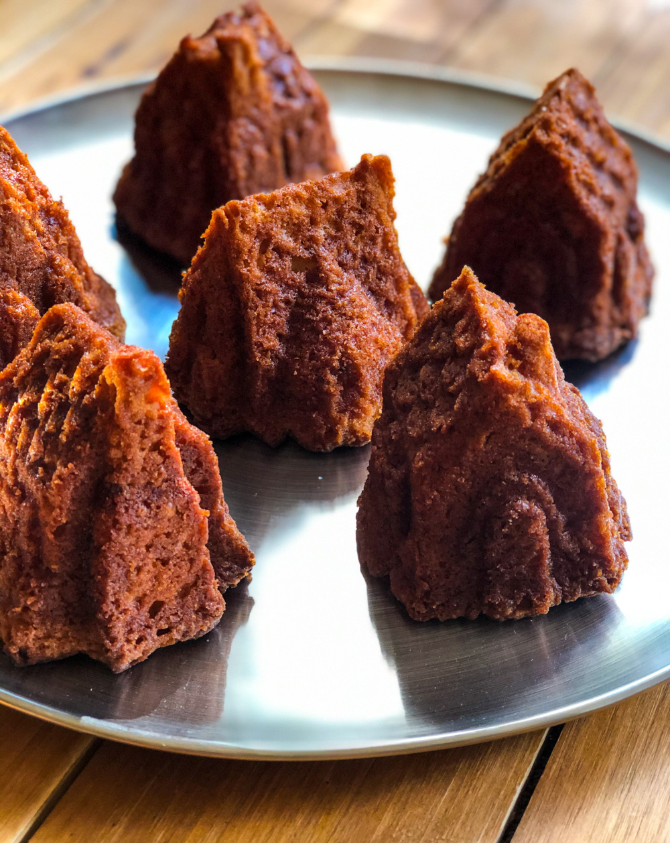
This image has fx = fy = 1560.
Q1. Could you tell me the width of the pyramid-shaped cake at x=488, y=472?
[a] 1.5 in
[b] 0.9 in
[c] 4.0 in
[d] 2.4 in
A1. d

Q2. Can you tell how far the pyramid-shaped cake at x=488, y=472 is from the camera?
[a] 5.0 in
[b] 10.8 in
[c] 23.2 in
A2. b

